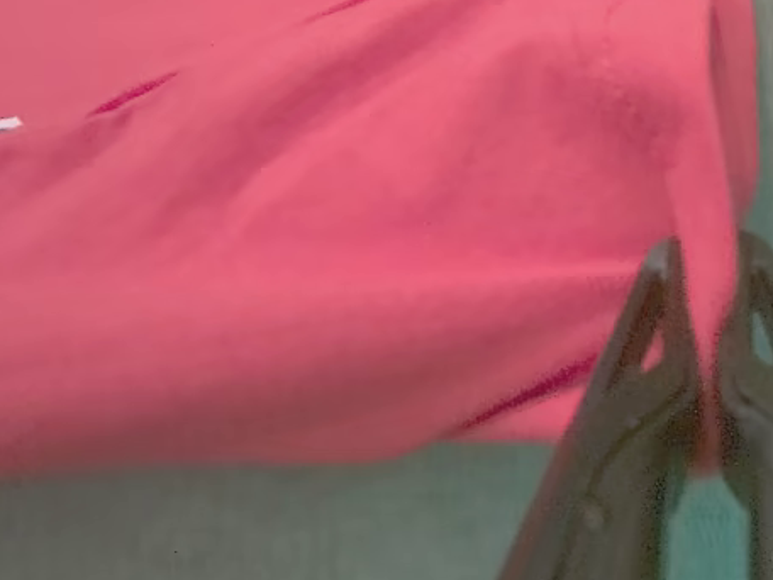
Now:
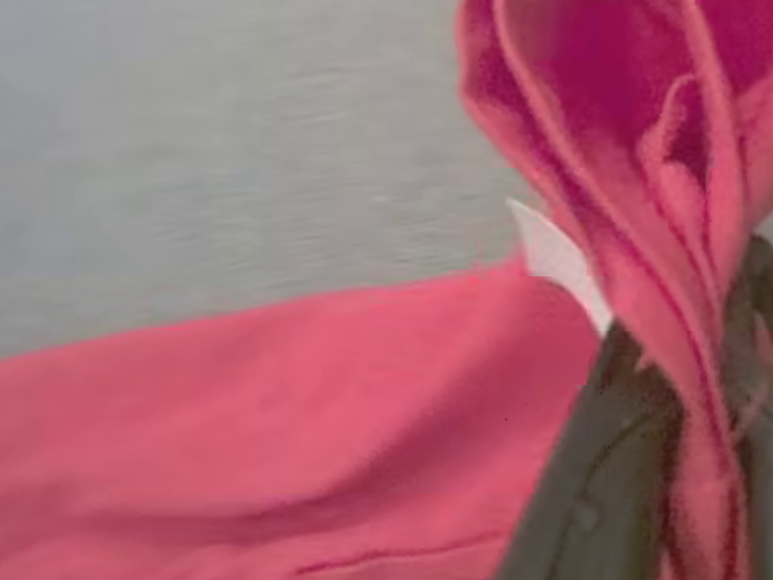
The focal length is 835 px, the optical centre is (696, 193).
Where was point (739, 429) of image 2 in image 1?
on the gripper
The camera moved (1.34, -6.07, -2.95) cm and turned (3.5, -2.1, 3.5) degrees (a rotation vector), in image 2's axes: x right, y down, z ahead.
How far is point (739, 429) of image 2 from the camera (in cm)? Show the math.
In image 1: it moves with the camera, so can't triangulate
Depth by eye ≈ 7.5 cm
